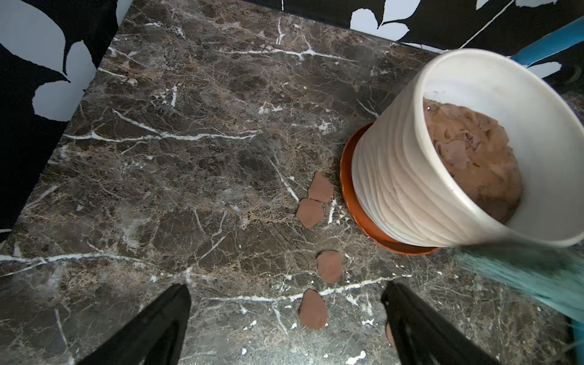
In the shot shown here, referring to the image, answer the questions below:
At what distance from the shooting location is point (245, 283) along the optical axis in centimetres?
28.2

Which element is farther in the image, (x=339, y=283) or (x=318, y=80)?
(x=318, y=80)

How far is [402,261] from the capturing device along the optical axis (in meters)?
0.32

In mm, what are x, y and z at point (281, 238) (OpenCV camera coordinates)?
(-8, 86, 307)

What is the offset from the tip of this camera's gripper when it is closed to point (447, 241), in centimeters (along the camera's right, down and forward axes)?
(16.8, 1.3, 11.9)

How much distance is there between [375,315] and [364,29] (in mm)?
554

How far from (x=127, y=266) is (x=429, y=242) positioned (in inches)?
14.88

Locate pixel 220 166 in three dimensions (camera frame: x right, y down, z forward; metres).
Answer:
(-0.106, -0.015, 0.326)

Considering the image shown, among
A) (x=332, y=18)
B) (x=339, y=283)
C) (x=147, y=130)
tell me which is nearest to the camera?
(x=339, y=283)

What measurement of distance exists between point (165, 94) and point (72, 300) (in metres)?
0.29

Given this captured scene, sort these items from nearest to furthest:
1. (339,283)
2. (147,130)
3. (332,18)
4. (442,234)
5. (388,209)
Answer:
(442,234), (388,209), (339,283), (147,130), (332,18)

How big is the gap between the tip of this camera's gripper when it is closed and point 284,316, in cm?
22.3

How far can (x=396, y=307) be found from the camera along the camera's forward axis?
3.57 inches

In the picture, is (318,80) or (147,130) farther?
(318,80)

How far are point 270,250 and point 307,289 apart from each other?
0.07 metres

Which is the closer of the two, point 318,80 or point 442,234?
point 442,234

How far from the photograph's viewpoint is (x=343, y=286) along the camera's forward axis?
30.0 centimetres

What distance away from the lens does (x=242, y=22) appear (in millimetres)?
420

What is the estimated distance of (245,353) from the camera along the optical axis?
0.852 feet

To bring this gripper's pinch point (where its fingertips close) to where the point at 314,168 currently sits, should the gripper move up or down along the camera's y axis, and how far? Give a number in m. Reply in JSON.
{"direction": "up", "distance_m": 0.063}

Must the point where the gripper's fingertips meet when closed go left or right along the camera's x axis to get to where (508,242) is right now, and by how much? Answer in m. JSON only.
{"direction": "right", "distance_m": 0.185}

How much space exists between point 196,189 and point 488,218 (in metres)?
0.33

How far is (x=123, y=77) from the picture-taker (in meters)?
0.35

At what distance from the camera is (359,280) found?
306mm

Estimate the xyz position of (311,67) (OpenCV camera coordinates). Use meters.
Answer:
(0.049, -0.204, 0.411)

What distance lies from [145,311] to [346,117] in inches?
15.19

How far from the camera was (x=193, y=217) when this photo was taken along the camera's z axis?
29.8 centimetres
